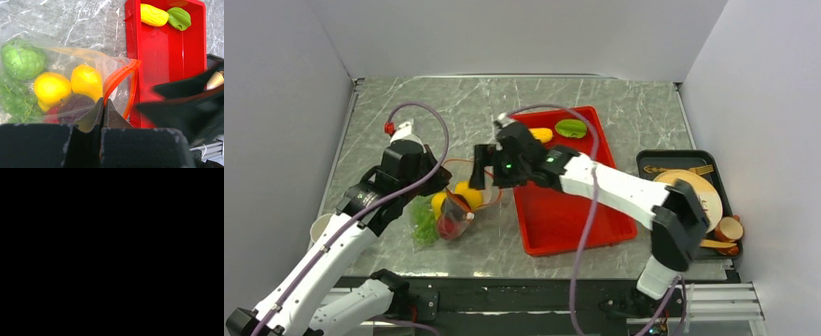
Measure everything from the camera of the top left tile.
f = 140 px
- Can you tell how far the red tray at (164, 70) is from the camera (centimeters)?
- 47 cm
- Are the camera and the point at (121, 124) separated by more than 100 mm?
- Nope
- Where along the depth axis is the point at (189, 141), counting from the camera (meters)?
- 0.15 m
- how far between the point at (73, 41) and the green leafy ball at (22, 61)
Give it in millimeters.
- 135 mm
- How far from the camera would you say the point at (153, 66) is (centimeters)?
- 45 cm
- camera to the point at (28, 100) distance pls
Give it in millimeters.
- 258 mm
